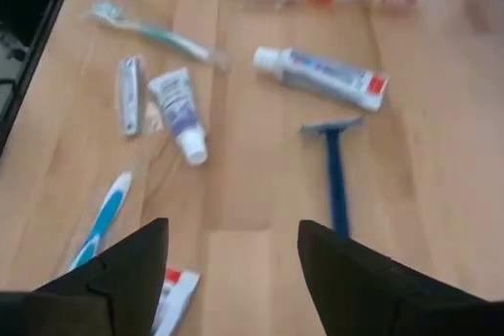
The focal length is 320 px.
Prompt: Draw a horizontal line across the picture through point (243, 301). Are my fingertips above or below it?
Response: The fingertips appear above point (243, 301) in the picture.

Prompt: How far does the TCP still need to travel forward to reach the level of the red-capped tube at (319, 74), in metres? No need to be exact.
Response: The approach depth from the fingertips to the red-capped tube at (319, 74) is about 0.15 m.

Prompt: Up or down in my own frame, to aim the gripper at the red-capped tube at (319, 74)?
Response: In the gripper's own frame, pointing straight at the red-capped tube at (319, 74) requires the gripper to move up.

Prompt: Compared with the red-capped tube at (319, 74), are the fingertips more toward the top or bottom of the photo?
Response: The fingertips are nearer the bottom of the photo than the red-capped tube at (319, 74).

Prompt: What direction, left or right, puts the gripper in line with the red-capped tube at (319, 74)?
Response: From the hand's current position, the red-capped tube at (319, 74) is to the right.

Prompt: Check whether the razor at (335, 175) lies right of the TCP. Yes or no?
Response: yes

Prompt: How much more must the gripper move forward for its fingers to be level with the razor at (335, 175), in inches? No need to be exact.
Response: Along where the gripper points, the separation between its tips and the razor at (335, 175) is 4 in.

